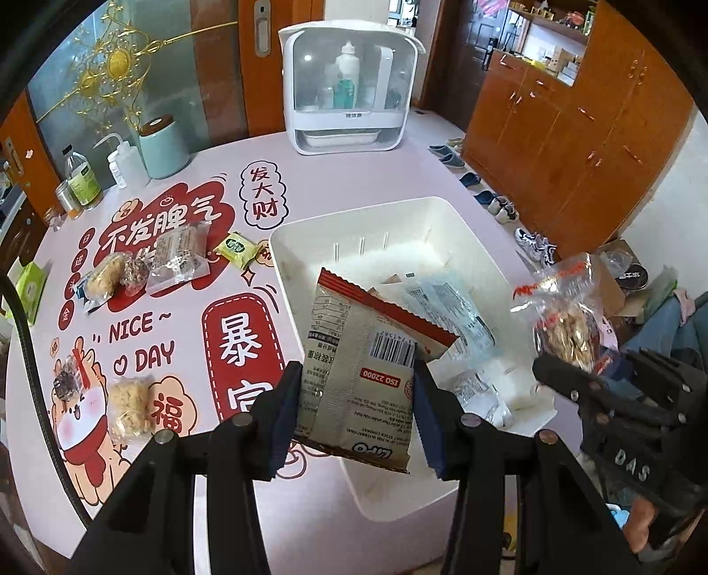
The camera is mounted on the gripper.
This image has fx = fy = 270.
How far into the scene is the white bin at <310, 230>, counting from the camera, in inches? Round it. Around 12 inches.
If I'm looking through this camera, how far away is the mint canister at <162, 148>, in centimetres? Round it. I'd say 41 centimetres.
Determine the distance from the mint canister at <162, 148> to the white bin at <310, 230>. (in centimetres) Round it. Around 44 centimetres, point to point.
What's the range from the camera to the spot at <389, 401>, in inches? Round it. Its depth is about 4 inches.
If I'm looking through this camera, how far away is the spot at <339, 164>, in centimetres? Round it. 50 centimetres or so.
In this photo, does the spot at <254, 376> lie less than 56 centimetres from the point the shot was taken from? yes
